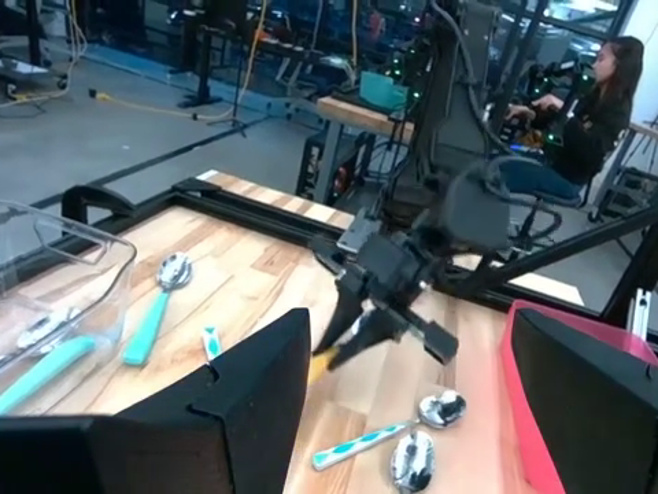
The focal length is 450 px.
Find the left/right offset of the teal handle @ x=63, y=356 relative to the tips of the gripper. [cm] It comes to 29.2 cm left.
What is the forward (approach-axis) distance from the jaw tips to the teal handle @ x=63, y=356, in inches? Around 9.7 in forward.
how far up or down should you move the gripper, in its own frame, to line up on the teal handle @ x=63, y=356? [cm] Move the gripper 17.1 cm down.
